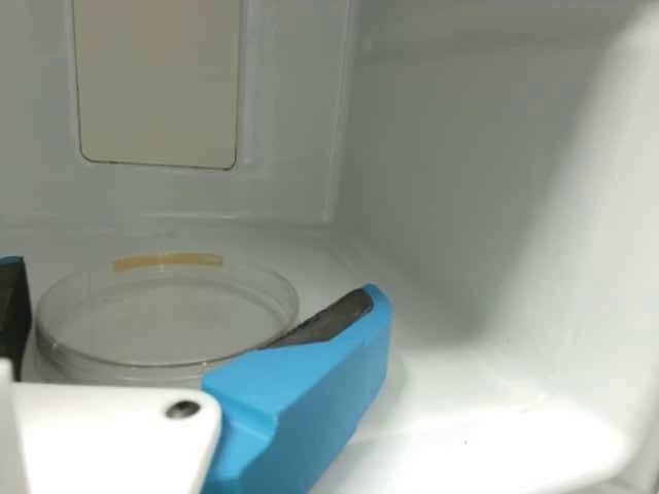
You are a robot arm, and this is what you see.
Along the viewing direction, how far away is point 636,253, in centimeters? Maybe 12.9 centimeters.
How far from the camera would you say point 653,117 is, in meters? 0.125 meters or so.
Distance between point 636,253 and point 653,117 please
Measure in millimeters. Best guess: 37 millimeters.
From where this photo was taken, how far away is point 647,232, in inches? About 5.0 inches.
